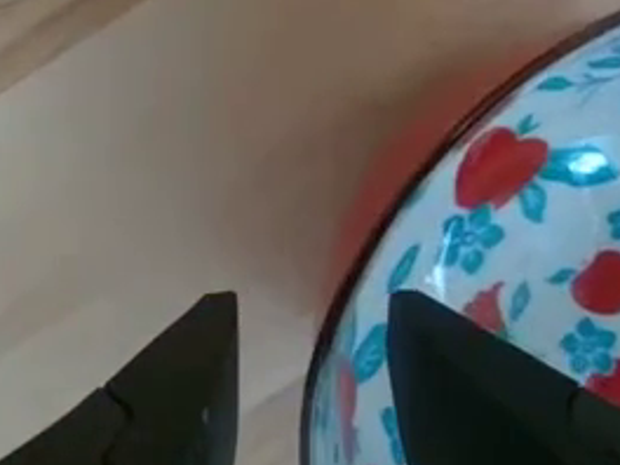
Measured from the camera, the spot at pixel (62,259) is 0.147 m away.
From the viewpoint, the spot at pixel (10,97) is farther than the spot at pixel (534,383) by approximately 0.053 m.
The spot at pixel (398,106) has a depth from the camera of 0.156 m.
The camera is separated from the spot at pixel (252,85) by 0.144 m.
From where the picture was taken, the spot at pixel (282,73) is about 0.145 m away.
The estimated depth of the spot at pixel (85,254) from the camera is 0.148 m.
